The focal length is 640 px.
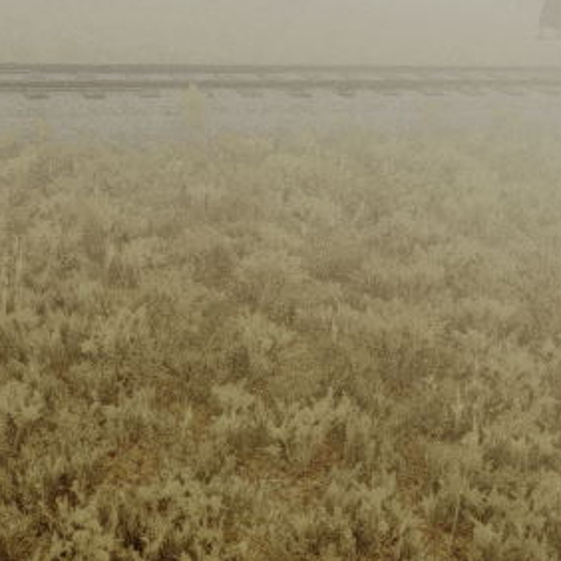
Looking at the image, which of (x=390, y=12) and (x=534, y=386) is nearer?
(x=534, y=386)

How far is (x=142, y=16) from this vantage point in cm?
2340

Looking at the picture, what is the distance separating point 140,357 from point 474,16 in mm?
30431

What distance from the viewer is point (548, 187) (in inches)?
395

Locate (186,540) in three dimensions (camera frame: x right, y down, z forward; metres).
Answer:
(-0.57, 1.45, 3.86)

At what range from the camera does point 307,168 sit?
29.9 ft

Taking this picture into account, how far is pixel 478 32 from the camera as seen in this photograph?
2710cm

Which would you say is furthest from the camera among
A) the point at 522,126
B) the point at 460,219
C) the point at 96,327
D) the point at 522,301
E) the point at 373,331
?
the point at 522,126

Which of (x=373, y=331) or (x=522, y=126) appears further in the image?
(x=522, y=126)

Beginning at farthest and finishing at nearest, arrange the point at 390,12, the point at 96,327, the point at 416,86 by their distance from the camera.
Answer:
the point at 390,12
the point at 416,86
the point at 96,327

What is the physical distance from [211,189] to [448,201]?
310 centimetres

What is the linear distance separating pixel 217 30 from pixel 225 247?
16.1 m

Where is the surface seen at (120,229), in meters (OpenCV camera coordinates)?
(-1.88, -0.61, 7.22)

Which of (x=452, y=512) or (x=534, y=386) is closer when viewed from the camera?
(x=452, y=512)

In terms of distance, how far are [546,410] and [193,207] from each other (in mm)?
4690

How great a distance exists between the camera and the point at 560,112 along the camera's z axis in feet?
44.2

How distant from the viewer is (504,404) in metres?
5.39

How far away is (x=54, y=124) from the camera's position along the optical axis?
9.60 metres

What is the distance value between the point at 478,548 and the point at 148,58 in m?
14.5

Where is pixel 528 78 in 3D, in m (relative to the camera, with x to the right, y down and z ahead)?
(5.97, -5.01, 15.81)

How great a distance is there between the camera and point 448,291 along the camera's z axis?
6.69 m

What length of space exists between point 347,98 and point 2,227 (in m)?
7.74

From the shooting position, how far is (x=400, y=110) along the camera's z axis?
12378 millimetres
